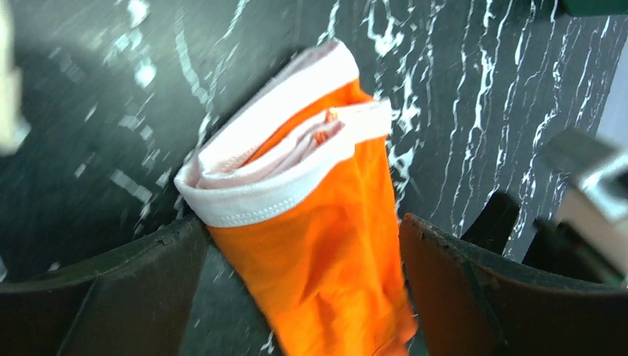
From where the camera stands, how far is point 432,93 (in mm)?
230

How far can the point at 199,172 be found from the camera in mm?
136

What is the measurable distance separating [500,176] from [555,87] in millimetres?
135

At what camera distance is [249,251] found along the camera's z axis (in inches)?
5.87

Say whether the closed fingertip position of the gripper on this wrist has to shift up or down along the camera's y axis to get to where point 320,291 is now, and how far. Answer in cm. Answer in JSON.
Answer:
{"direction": "down", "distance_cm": 4.3}

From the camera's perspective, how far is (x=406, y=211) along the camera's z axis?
248 millimetres

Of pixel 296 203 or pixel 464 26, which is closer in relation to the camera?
pixel 296 203

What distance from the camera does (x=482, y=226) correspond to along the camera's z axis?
23.2cm

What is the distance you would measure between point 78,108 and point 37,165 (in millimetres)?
24

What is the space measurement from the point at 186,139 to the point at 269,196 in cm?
4.3

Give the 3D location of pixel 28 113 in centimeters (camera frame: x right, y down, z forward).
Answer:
(-9.2, -2.2, 10.4)

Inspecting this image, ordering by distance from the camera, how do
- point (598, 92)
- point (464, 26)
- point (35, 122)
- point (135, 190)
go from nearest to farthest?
point (35, 122), point (135, 190), point (464, 26), point (598, 92)

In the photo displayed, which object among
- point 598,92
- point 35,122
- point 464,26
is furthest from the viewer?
point 598,92

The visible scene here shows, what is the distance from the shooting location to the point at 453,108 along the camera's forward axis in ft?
0.826

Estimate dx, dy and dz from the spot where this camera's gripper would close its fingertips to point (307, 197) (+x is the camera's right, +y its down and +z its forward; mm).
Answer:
(2, -10, 5)

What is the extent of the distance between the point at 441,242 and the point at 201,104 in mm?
109

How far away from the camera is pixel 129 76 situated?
11.9 centimetres

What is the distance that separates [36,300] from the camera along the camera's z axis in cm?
5.5

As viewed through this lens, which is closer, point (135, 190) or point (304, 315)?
point (135, 190)

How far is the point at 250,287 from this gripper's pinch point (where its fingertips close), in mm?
46

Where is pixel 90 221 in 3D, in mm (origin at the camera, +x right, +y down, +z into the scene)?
(-84, 16, 123)

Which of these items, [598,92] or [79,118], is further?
[598,92]

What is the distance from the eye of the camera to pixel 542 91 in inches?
13.64

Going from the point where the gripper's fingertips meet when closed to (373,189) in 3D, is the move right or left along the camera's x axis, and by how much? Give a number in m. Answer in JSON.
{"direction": "right", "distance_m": 0.042}

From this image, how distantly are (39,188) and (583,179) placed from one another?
23.1cm

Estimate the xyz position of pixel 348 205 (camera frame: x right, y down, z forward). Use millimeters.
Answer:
(22, 13, 172)

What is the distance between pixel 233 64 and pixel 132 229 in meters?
0.083
